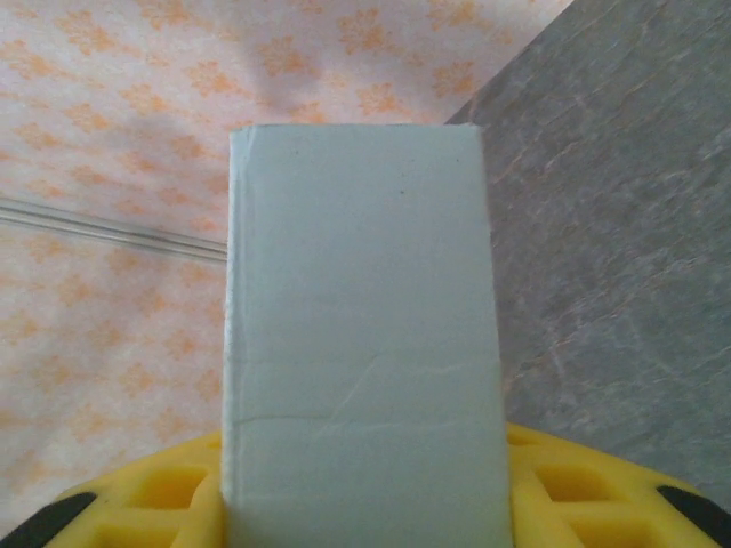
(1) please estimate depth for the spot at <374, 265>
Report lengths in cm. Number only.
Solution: 6.7
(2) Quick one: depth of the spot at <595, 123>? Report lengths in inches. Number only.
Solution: 14.9
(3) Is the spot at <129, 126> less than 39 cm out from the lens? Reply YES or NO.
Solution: NO
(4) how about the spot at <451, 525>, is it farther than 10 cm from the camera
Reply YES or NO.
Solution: NO
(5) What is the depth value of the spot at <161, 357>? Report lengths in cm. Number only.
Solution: 80.0
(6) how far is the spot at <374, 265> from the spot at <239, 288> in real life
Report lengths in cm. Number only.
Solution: 2.0
